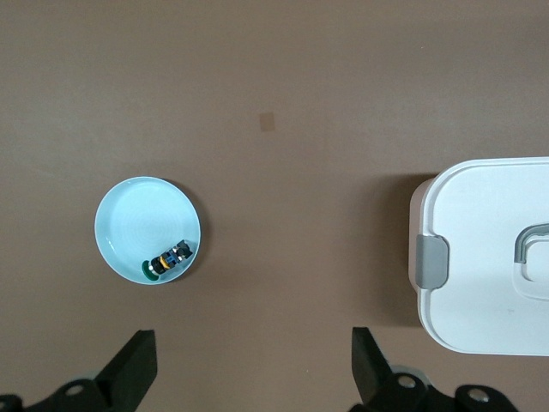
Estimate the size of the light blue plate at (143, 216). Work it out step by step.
True size ≈ 18.5 cm
Opposite edges: (108, 191), (186, 269)
Apparent size = √((186 − 108)² + (269 − 191)²) = 110 px
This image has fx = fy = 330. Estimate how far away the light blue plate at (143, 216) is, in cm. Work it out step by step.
Distance from the camera = focal length × true size ÷ apparent size = 330 × 18.5 ÷ 110 = 55.5 cm
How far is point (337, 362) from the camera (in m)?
0.576
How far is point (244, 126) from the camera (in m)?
0.539
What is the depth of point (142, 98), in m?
0.547
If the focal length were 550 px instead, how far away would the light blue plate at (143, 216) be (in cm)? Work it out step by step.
Distance from the camera = focal length × true size ÷ apparent size = 550 × 18.5 ÷ 110 = 92.5 cm
